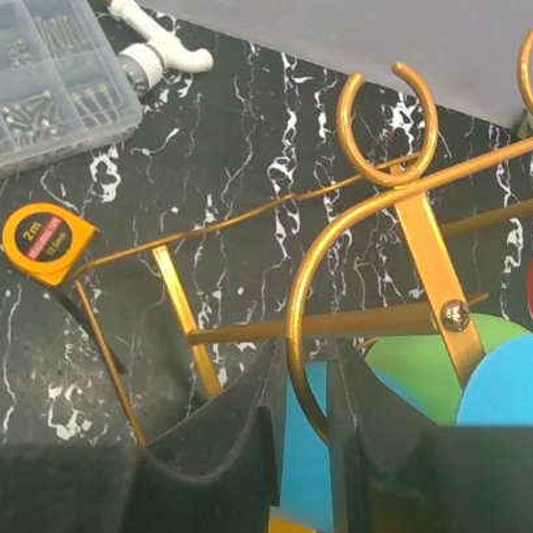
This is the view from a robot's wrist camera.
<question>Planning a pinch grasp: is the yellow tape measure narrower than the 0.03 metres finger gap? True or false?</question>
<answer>False</answer>
